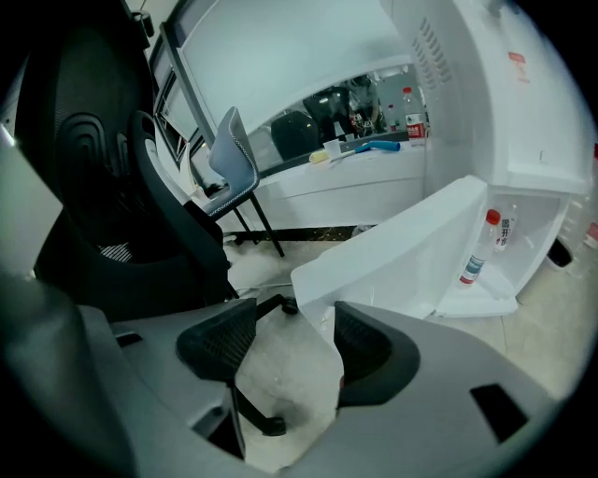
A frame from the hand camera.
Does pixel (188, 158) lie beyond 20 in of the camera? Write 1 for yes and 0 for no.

1

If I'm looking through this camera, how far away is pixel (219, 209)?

Close to 19.7 in.

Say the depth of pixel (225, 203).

Somewhere near 20.4 in.

